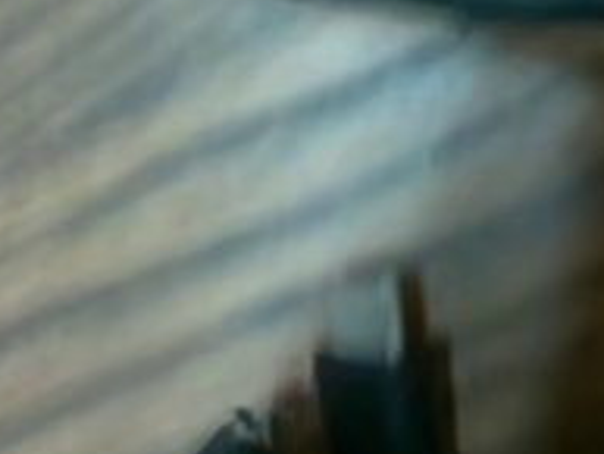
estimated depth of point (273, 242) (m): 0.107
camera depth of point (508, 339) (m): 0.101
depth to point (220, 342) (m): 0.111
